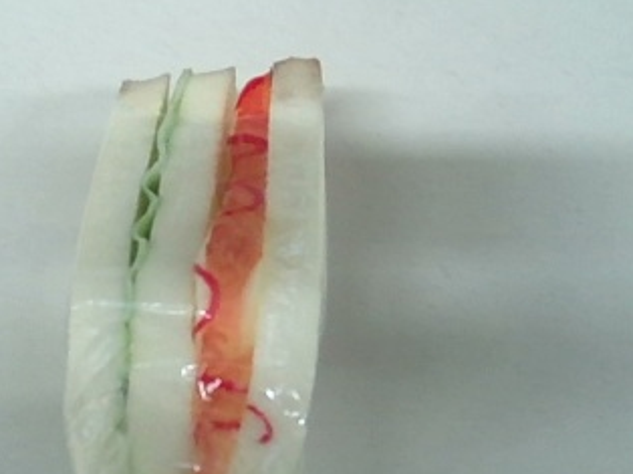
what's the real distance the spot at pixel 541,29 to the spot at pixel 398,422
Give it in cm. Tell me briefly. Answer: Somewhere around 12.7 cm.
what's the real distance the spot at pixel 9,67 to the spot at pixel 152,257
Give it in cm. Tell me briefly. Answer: Somewhere around 11.1 cm.
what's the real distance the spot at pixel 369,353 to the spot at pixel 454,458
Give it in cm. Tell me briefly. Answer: Somewhere around 4.9 cm.
